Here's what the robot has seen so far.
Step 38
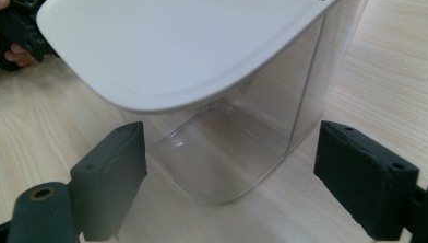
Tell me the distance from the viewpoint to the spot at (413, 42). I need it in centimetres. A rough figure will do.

27cm

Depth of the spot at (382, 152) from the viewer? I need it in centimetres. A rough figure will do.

7cm

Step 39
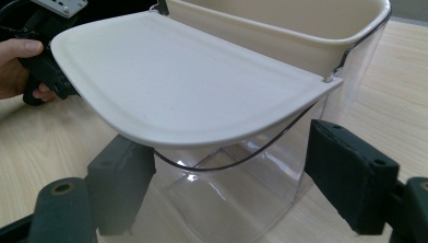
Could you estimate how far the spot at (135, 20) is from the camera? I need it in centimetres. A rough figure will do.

19cm

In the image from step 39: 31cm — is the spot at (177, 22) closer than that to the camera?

yep

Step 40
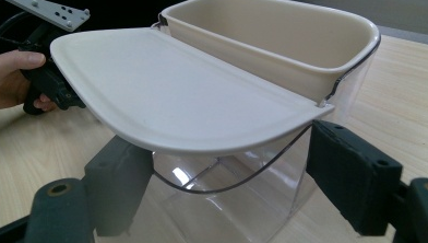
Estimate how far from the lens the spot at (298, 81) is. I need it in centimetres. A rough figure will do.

12cm

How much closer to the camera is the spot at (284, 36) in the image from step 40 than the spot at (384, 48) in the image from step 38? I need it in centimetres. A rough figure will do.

6cm

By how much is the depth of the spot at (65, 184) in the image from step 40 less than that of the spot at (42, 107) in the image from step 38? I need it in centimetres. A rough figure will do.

20cm

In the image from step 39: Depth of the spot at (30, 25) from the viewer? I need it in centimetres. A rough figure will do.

26cm

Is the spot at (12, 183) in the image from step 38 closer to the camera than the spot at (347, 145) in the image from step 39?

nope

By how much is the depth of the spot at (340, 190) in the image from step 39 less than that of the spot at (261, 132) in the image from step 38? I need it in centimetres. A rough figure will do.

13cm

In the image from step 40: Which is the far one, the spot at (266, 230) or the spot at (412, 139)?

the spot at (412, 139)

